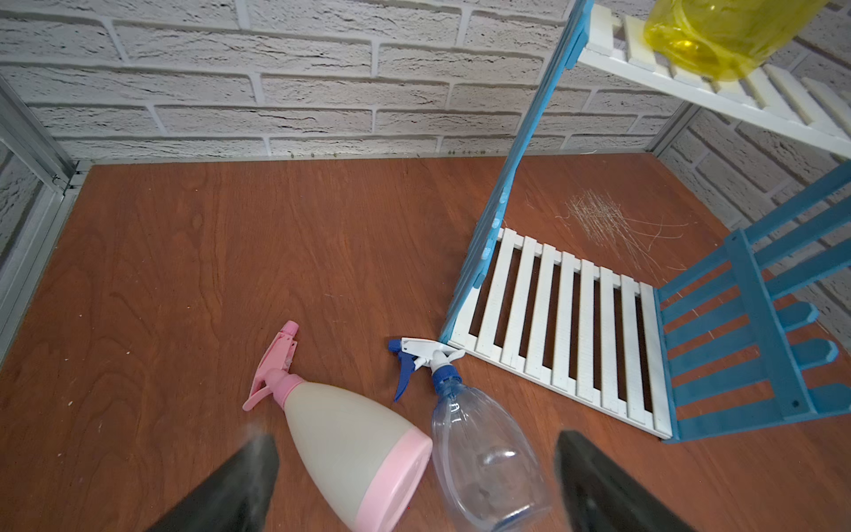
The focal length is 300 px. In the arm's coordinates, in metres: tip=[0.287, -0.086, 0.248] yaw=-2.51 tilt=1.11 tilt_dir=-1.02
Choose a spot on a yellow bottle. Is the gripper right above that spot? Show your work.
Yellow bottle: pixel (716, 37)
Where the gripper would land: (386, 479)
Offset right in the picture ≈ 0.192 m
Offset up in the picture ≈ 0.220 m
Picture right, in the arm's axes = (cos(yaw), sin(yaw)) = (cos(-2.51), sin(-2.51)) = (-0.807, -0.590)
Picture up, in the arm's axes = (-sin(yaw), cos(yaw)) = (0.590, -0.807)
Move = offset right × picture right + offset up × picture up = 0.192 × (-0.807, -0.590) + 0.220 × (0.590, -0.807) = (-0.025, -0.291) m
Goal = tip + move = (0.287, -0.086) + (-0.025, -0.291) = (0.262, -0.377) m
Length of the move = √((-0.025)² + (-0.291)²) = 0.292 m
Lined up (within 0.02 m)? 0.292 ≥ 0.02, so no
